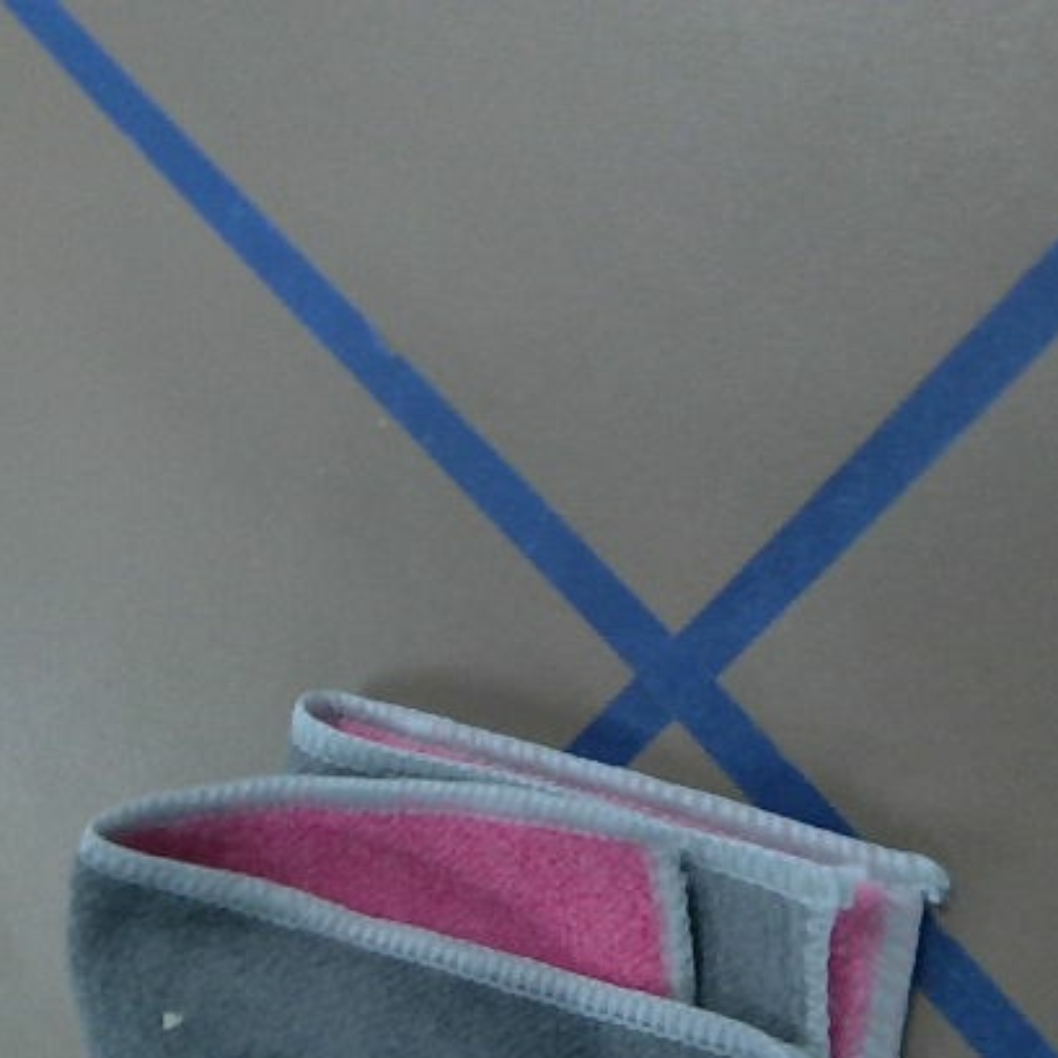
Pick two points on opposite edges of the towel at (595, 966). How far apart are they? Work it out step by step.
Physical size ≈ 13.9 cm
Edges: (73, 966), (911, 966)
Apparent size = 911 - 73 = 838 px
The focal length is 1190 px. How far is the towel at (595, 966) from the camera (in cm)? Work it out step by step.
Depth = focal length · physical size / apparent size = 1190 · 13.9 / 838 = 19.7 cm
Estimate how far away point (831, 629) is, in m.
0.196
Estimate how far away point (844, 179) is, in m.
0.191
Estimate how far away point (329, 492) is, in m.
0.238
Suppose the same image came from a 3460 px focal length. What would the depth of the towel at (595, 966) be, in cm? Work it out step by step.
Depth = focal length · physical size / apparent size = 3460 · 13.9 / 838 = 57.4 cm
